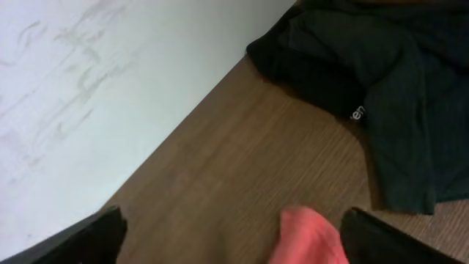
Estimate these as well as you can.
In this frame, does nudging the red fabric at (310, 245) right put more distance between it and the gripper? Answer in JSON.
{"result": true}
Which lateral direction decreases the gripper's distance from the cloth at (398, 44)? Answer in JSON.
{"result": "right"}
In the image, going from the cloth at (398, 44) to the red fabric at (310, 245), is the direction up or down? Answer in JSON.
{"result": "down"}
